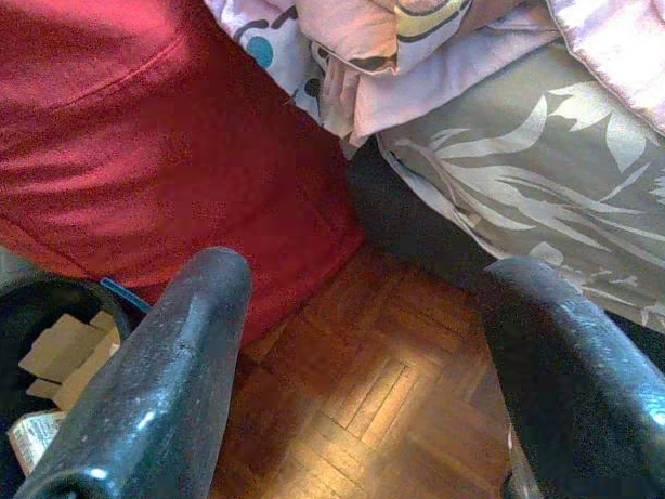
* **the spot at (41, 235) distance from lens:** 40.9 centimetres
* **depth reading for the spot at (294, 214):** 60.7 centimetres
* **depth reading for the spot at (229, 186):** 51.0 centimetres
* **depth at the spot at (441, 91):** 33.4 centimetres
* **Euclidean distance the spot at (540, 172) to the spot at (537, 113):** 5.2 centimetres
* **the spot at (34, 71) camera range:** 31.7 centimetres
